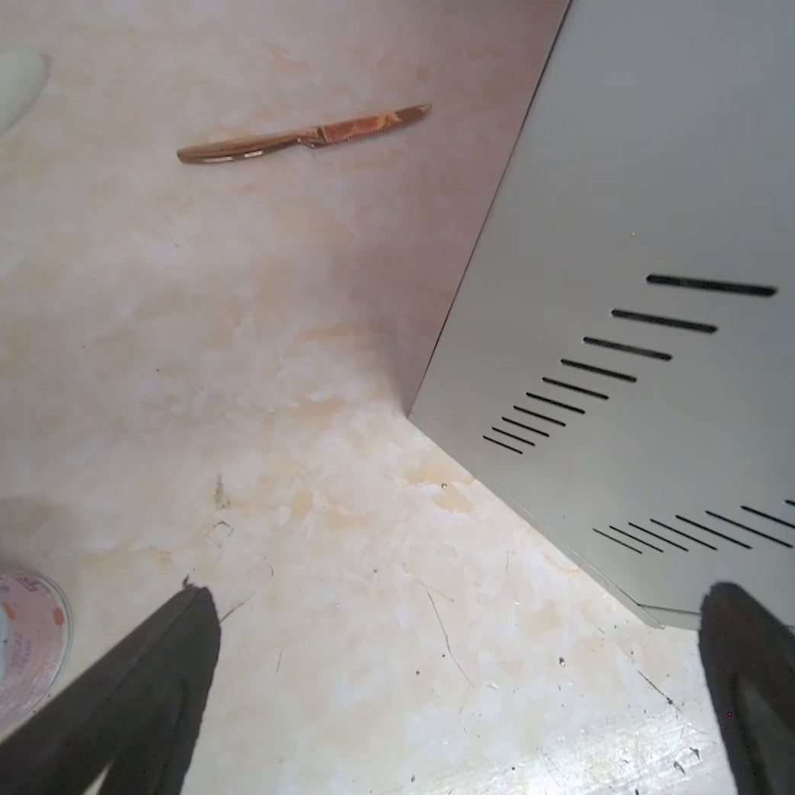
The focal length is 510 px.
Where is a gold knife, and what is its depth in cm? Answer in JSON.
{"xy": [335, 133], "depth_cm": 43.7}
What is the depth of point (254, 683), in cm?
29.1
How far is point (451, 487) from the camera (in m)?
0.351
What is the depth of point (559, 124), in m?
0.112
